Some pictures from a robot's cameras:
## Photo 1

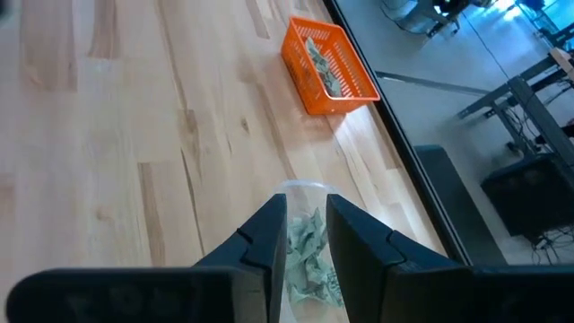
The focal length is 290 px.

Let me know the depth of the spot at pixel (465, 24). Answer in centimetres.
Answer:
Around 409.1 cm.
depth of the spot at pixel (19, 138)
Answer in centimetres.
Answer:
Around 24.1 cm.
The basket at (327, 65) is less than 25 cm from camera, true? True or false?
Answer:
False.
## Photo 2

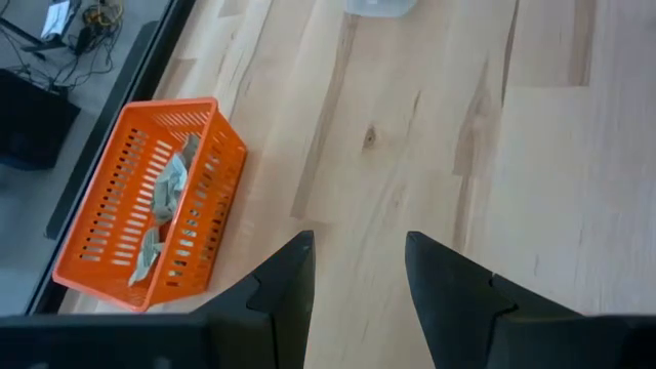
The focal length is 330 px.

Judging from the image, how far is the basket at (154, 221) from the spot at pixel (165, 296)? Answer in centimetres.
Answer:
Around 10.4 cm.
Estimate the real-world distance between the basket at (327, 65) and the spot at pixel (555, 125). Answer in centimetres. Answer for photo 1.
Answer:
Around 262.0 cm.
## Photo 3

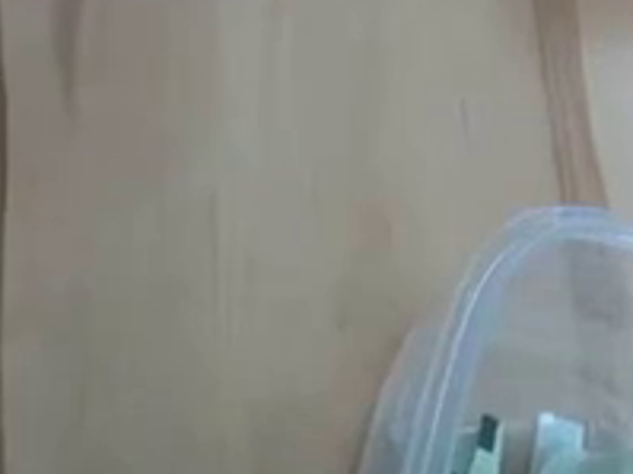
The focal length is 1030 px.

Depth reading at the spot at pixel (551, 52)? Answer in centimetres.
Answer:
Around 24.2 cm.
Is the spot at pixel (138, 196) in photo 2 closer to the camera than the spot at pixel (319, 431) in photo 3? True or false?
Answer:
False.
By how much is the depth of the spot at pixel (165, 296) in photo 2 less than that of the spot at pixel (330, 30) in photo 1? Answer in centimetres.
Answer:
26.5 cm.
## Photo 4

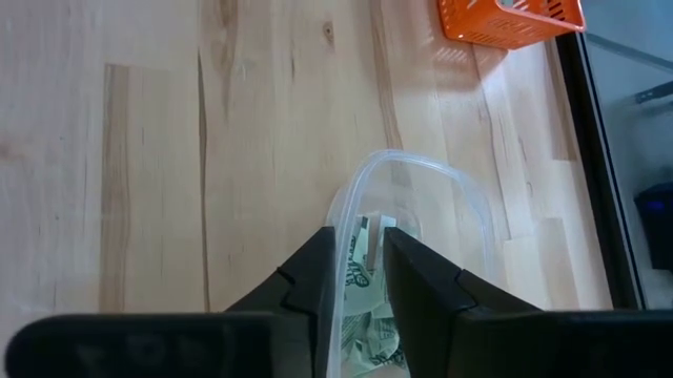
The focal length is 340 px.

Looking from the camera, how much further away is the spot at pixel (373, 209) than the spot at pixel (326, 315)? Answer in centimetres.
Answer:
Around 14.3 cm.
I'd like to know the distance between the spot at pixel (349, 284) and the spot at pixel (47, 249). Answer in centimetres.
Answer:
Around 13.6 cm.
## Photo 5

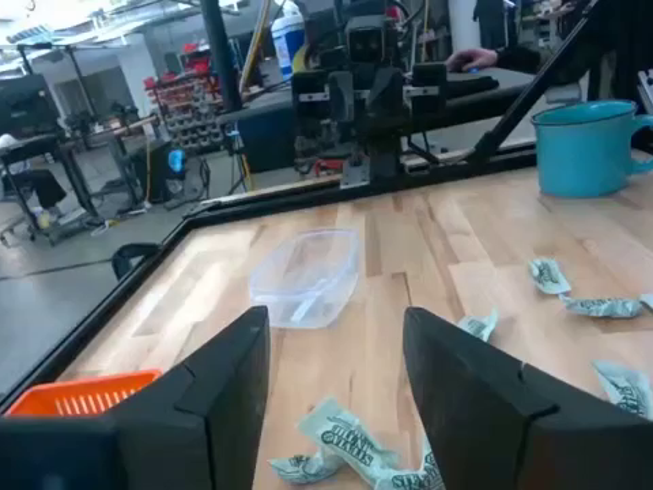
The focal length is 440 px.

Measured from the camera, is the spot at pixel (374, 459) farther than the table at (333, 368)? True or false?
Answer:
False.
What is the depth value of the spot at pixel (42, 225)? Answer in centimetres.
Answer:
Around 322.9 cm.
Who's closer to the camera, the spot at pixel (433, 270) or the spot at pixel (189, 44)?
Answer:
The spot at pixel (433, 270).
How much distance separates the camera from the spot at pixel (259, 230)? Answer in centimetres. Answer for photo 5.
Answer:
Around 51.3 cm.
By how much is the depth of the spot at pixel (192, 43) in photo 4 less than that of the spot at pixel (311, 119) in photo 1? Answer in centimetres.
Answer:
24.3 cm.
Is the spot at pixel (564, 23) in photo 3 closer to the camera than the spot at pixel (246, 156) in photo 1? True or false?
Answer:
True.
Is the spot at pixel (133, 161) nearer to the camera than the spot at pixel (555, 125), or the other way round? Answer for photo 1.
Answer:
The spot at pixel (133, 161).
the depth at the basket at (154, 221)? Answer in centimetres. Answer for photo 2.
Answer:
Around 29.7 cm.
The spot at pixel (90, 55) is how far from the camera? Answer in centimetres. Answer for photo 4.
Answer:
Around 16.5 cm.
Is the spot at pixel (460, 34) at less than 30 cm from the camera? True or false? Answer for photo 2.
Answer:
True.
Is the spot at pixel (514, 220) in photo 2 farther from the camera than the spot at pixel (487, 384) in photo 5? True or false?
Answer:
True.
